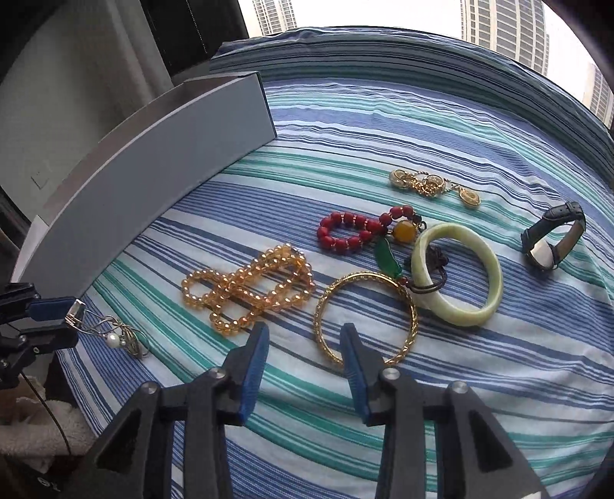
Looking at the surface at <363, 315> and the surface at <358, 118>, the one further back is the surface at <358, 118>.
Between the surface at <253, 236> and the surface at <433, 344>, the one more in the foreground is the surface at <433, 344>.
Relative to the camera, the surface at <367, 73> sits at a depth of 38.3 centimetres.
